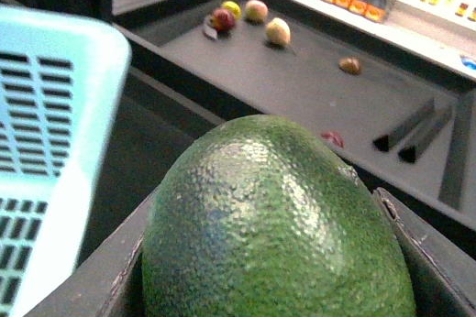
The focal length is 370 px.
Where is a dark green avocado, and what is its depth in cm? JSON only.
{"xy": [270, 214], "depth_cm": 6.3}
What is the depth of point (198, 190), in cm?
6.8
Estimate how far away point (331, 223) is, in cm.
6.6
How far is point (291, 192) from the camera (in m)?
0.067
